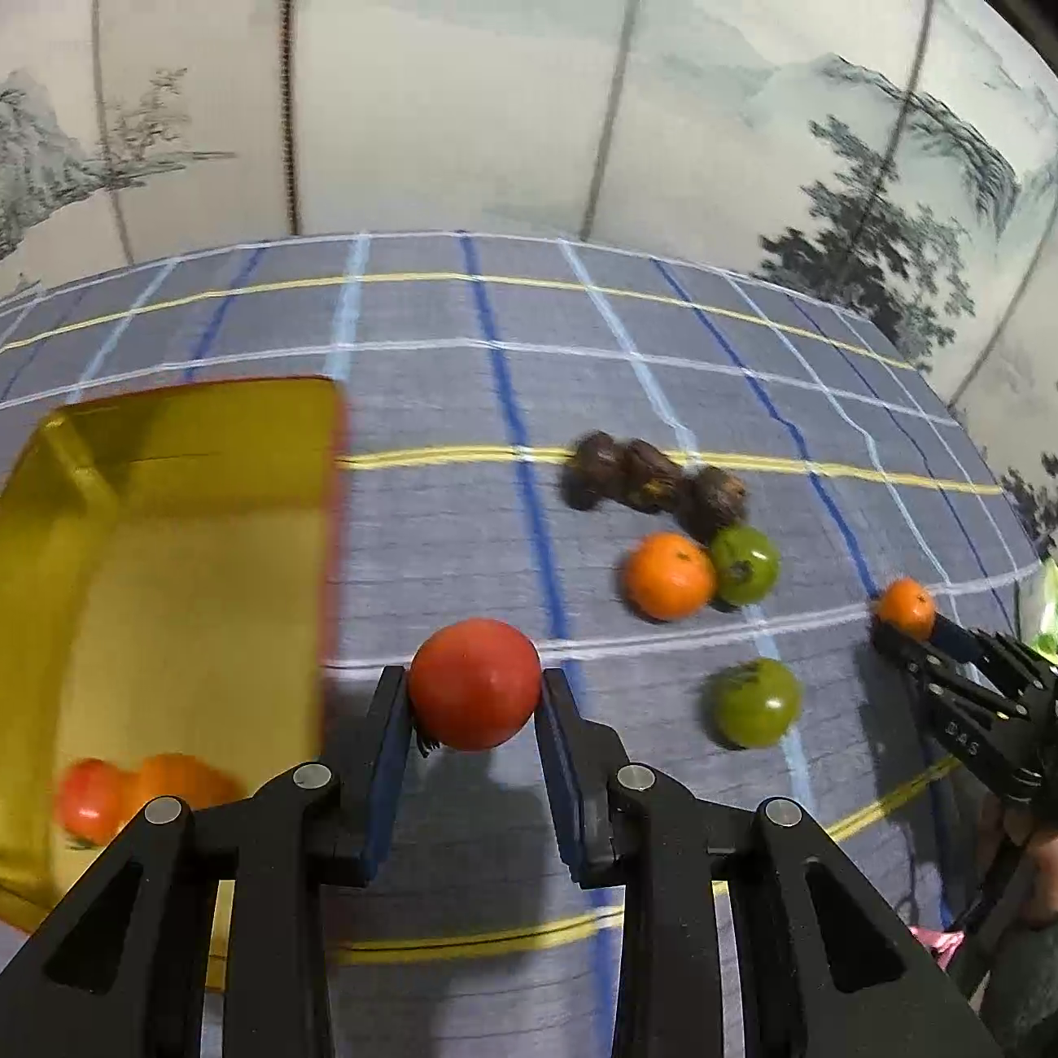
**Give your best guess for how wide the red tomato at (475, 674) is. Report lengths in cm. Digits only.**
3.0

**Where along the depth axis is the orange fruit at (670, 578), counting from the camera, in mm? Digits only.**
194

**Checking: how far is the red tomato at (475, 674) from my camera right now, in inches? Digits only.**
4.2

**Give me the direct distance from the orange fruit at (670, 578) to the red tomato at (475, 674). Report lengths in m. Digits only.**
0.120

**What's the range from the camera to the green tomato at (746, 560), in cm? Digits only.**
19.6

